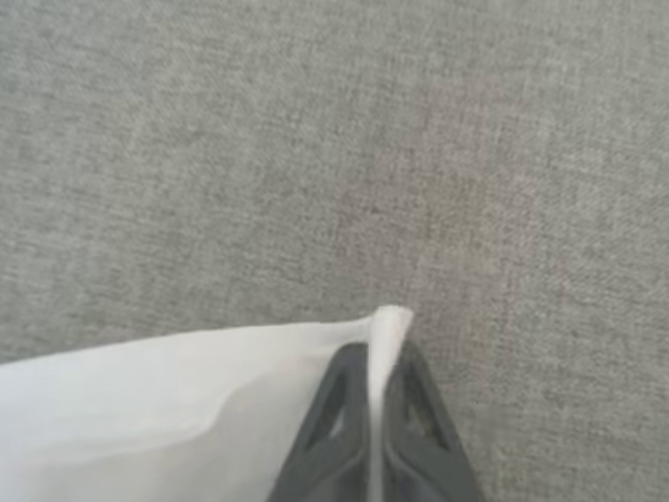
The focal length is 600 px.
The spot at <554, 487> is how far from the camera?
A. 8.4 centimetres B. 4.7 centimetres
A.
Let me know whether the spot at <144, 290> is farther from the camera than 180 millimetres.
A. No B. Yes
A.
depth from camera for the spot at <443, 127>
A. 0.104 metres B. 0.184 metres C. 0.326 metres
A.
